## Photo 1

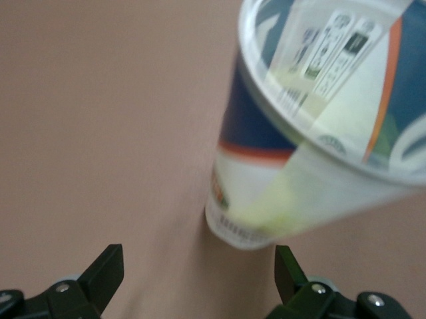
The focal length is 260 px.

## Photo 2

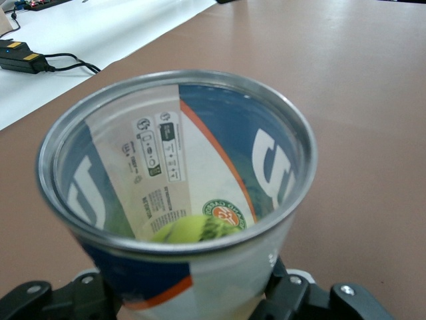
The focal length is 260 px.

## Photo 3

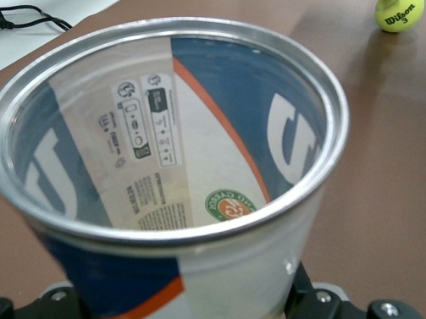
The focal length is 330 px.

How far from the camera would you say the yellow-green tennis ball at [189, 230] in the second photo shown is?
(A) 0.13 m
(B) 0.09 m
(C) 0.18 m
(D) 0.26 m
C
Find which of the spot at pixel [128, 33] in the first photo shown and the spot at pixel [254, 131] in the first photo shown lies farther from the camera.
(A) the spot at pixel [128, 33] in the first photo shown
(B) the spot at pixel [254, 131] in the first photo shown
A
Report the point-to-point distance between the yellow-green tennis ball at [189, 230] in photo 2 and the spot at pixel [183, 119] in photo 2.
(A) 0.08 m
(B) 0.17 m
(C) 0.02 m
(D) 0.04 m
A
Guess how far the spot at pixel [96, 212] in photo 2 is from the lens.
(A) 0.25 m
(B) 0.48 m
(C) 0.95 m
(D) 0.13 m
D
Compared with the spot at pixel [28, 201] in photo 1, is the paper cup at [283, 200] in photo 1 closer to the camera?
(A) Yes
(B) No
A
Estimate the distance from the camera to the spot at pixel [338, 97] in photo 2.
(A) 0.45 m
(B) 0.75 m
A
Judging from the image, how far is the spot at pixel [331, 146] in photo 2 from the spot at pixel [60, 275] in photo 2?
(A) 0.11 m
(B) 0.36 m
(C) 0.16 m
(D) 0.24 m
B
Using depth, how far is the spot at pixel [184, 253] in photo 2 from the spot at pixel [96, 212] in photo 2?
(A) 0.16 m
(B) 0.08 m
B
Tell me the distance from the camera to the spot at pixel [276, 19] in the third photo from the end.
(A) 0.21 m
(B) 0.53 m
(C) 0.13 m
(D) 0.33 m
C
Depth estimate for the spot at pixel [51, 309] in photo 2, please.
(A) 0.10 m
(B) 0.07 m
A
